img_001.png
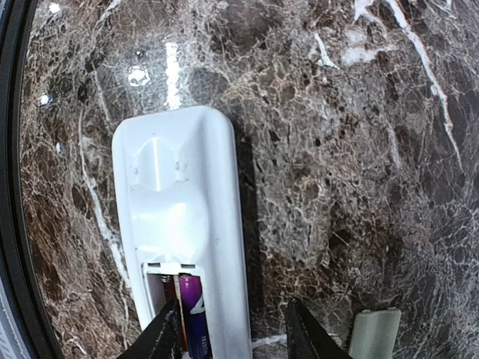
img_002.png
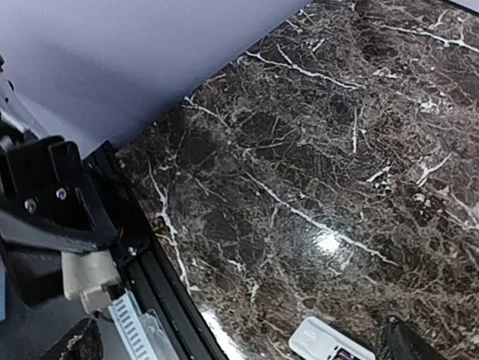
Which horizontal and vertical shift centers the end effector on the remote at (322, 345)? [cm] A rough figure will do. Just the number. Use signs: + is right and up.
[10, -30]
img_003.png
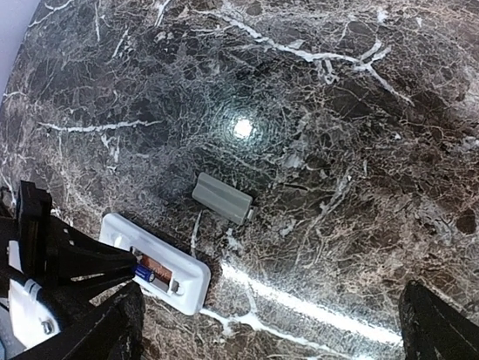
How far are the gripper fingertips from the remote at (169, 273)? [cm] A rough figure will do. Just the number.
16
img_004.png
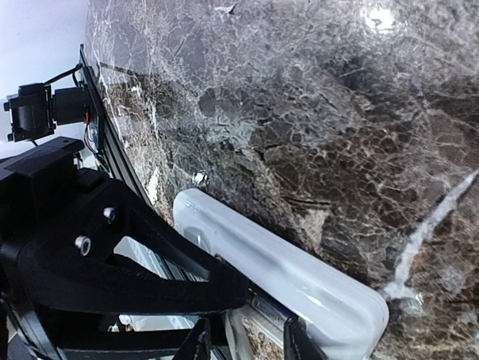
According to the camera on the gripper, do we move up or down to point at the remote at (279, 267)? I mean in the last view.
up
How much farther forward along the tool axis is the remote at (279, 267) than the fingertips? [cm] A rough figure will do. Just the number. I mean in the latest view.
2
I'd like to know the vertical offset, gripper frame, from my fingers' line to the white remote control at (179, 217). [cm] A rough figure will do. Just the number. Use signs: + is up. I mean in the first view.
4
